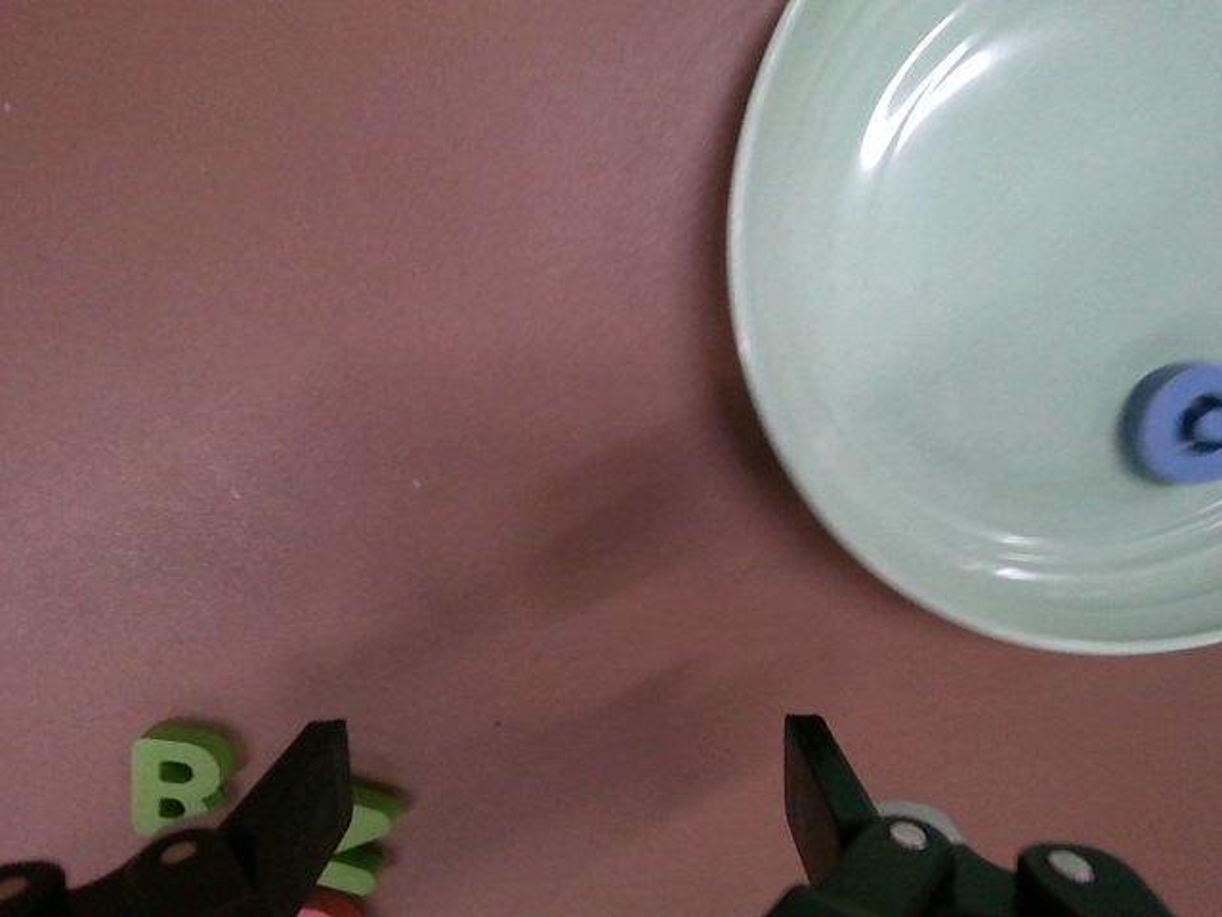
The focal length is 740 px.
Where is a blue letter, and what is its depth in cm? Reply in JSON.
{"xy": [1184, 423], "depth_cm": 18.8}
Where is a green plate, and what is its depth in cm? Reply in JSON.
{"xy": [955, 289], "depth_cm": 18.5}
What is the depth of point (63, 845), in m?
0.221
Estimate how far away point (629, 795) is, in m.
0.218
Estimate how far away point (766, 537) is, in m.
0.201
